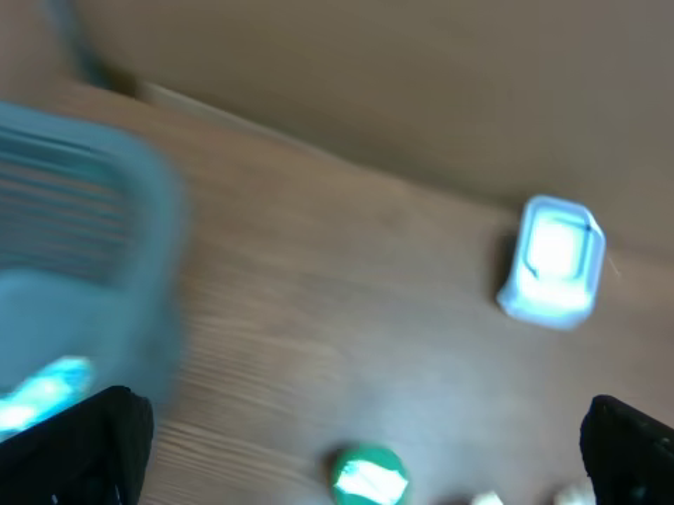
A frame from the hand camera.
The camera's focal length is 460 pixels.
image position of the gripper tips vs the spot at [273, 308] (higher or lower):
Lower.
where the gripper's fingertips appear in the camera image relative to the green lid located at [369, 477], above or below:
Above.
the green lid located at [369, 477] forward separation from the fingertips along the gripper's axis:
0.201 m.
